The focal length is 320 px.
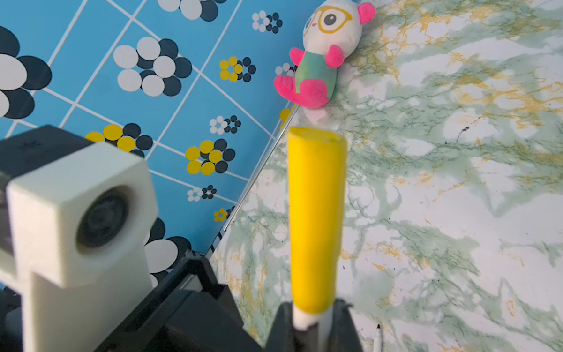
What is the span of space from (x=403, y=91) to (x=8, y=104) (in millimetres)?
574

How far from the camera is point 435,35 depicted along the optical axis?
0.420m

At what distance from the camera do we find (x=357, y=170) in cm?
45.2

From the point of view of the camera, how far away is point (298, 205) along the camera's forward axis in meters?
0.065

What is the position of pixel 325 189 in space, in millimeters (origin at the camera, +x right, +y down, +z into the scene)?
(9, 2, 63)

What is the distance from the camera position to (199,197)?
68.9cm

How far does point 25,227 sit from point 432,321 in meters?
0.343

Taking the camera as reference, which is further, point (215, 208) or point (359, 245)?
point (215, 208)

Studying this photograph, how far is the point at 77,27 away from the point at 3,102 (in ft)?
0.471

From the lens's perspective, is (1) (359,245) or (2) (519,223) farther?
(1) (359,245)

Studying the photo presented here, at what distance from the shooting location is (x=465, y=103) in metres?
0.360

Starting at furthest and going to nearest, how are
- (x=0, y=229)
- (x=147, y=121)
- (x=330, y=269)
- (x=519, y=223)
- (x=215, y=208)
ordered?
(x=215, y=208), (x=147, y=121), (x=519, y=223), (x=0, y=229), (x=330, y=269)

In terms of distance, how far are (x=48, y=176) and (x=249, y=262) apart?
487 mm

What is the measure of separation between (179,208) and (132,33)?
33.0cm

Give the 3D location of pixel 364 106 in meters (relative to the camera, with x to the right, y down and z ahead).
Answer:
(0.134, -0.105, 0.479)

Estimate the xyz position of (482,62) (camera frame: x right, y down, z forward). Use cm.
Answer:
(25.0, -13.2, 35.8)

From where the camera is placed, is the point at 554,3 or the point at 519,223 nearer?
the point at 519,223

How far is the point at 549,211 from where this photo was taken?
0.273 m

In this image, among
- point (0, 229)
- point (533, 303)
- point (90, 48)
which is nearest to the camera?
point (0, 229)

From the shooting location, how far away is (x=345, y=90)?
1.719 ft

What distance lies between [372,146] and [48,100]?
495 mm

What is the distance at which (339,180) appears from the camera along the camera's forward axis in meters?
0.064

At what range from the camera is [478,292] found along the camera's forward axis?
0.980ft
